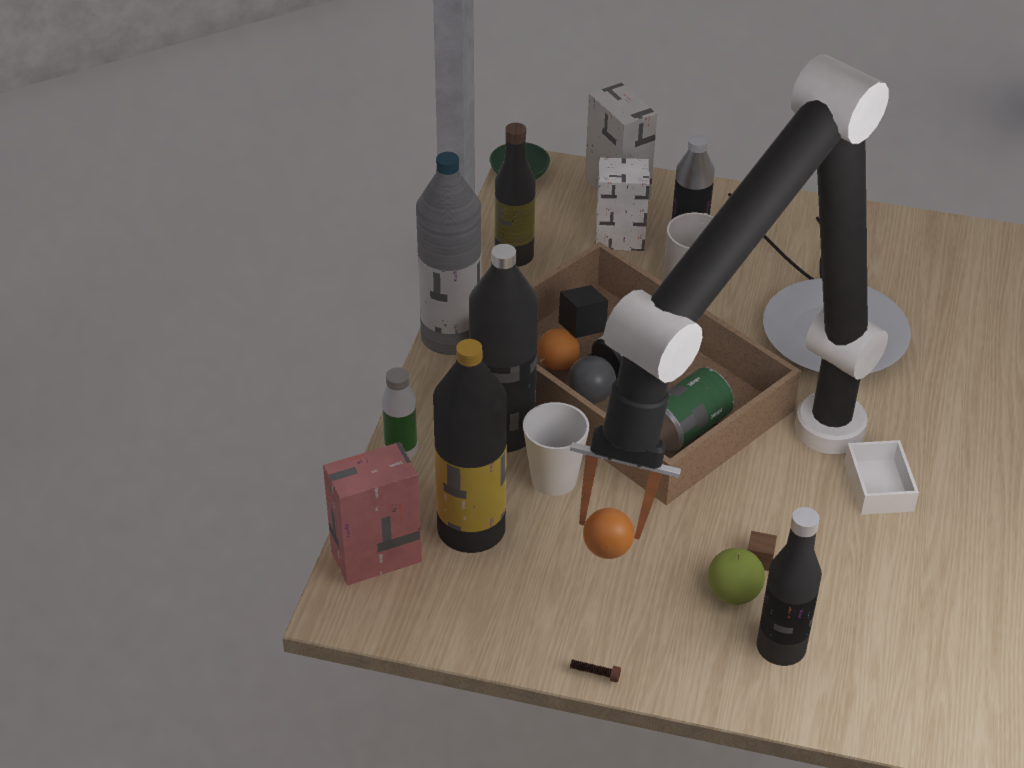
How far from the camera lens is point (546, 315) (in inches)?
97.51

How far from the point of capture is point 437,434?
2038mm

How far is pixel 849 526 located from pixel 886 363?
30.6cm

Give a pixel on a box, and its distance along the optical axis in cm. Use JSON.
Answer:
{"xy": [622, 203], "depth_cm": 253.4}

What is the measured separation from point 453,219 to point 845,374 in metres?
0.553

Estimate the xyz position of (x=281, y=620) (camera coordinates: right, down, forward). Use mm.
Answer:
(-428, 439, 3152)

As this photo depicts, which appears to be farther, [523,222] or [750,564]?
[523,222]

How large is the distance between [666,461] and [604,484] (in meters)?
0.110

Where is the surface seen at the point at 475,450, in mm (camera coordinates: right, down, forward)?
(-43, 79, 2024)

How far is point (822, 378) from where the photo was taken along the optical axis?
7.321 feet

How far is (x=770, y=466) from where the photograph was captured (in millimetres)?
2266

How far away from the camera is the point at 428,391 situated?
236.5cm

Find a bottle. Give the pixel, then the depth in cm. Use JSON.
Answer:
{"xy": [447, 255], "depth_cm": 229.5}

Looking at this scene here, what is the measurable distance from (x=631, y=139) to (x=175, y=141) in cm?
197.4

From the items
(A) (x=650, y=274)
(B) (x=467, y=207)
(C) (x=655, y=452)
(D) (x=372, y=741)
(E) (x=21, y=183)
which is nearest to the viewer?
(C) (x=655, y=452)

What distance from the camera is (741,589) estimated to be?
2.052m

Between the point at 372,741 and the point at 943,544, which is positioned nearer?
the point at 943,544

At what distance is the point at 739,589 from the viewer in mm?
2052

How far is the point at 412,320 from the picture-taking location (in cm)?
376.7
